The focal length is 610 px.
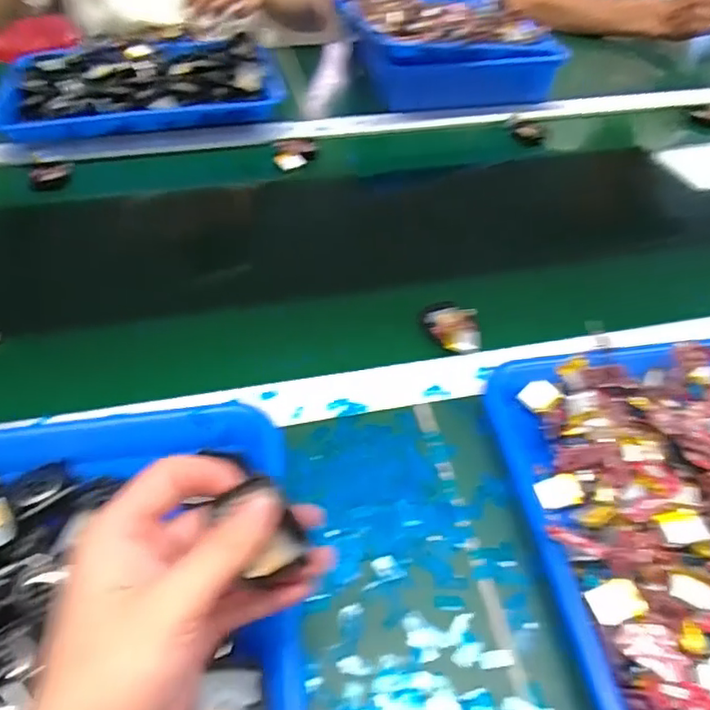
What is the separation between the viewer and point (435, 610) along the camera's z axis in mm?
345

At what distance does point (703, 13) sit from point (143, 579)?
3.418 ft

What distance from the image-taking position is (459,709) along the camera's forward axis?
1.020 feet

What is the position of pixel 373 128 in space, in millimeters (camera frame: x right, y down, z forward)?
(23, -272, 728)

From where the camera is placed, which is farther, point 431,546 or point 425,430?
point 425,430

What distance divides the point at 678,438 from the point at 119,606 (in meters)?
0.324

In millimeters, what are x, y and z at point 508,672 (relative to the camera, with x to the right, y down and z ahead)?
(82, 169, 322)

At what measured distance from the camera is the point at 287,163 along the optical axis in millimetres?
681

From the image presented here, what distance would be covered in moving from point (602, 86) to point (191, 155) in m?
0.707

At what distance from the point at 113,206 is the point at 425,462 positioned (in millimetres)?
1130

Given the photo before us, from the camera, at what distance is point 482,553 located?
0.367 m

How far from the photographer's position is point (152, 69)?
0.789m

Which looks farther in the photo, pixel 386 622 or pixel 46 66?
pixel 46 66

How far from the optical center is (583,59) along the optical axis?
100.3 centimetres

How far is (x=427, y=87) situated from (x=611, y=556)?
57.7cm

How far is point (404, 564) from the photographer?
0.363m

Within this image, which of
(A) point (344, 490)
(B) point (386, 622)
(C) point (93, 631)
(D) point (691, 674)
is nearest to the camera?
(C) point (93, 631)

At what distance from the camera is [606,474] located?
378 millimetres

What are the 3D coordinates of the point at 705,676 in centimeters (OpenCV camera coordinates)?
(17.2, 15.8, 29.4)

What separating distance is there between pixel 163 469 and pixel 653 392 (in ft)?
1.085

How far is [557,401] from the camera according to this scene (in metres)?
0.424

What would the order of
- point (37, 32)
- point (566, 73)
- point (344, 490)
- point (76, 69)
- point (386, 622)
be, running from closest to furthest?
point (386, 622)
point (344, 490)
point (76, 69)
point (566, 73)
point (37, 32)

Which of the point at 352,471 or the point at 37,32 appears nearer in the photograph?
the point at 352,471
